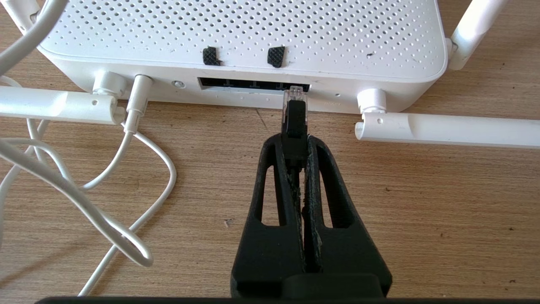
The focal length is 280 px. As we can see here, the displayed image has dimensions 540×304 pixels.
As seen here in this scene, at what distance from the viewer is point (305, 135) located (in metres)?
0.119

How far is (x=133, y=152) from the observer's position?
14.9 cm

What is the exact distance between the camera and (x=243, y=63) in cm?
12.8

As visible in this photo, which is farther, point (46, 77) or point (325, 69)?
point (46, 77)

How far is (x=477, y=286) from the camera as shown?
131mm

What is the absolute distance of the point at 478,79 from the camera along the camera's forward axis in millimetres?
172

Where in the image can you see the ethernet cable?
(294,120)

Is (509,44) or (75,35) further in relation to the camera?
(509,44)

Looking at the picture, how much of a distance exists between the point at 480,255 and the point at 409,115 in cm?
7.9

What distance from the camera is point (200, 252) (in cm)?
13.2

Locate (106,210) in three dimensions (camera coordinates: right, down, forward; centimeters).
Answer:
(-8.3, 2.8, 13.8)

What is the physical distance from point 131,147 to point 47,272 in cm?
7.0

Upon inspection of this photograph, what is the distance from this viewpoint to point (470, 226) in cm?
14.0

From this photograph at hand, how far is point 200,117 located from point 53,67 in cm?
9.7

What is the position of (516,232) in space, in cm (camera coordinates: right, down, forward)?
(12.7, 4.0, 14.0)

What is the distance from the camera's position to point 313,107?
155 millimetres

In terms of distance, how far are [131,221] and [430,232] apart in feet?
0.495
